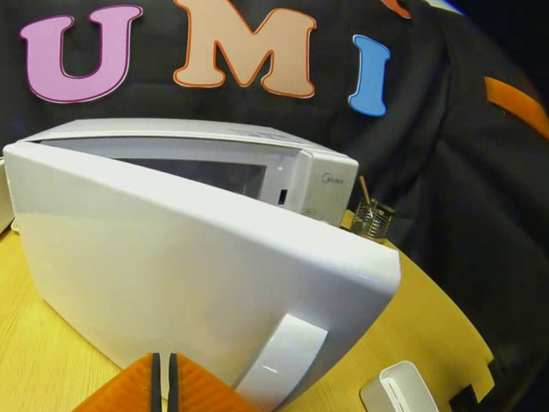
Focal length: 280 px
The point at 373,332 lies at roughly 0.39 metres from the camera.
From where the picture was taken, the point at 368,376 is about 0.30 metres away.
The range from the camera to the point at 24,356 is 0.16 metres.
